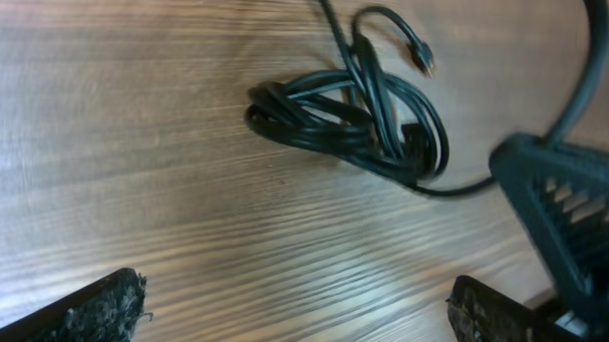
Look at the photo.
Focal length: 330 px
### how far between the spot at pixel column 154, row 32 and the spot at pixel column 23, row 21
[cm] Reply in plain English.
Around 6.1 cm.

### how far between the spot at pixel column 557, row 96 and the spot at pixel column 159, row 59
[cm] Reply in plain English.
Around 44.2 cm.

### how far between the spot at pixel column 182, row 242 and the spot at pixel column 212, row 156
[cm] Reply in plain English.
Around 6.0 cm.

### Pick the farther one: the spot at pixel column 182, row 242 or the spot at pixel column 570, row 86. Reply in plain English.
The spot at pixel column 570, row 86 is the more distant one.

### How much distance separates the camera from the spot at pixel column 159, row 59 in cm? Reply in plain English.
I'd estimate 19.2 cm.

